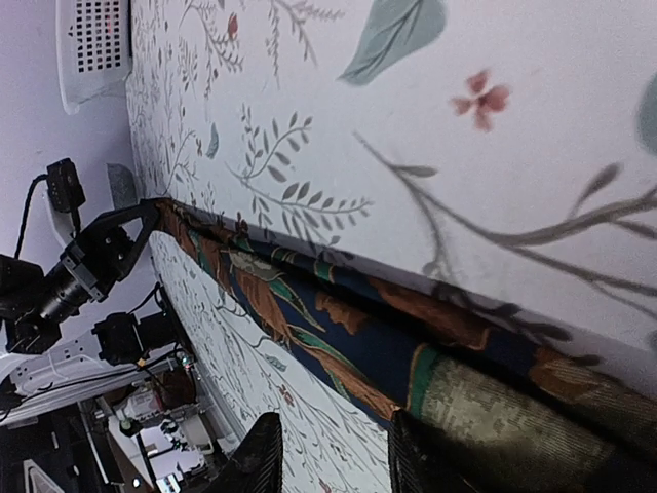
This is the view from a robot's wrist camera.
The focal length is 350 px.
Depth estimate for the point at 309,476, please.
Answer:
21 cm
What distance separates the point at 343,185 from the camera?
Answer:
9 cm
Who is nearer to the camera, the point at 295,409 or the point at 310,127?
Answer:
the point at 310,127
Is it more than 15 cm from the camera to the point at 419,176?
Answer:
no
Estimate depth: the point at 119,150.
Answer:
62 cm
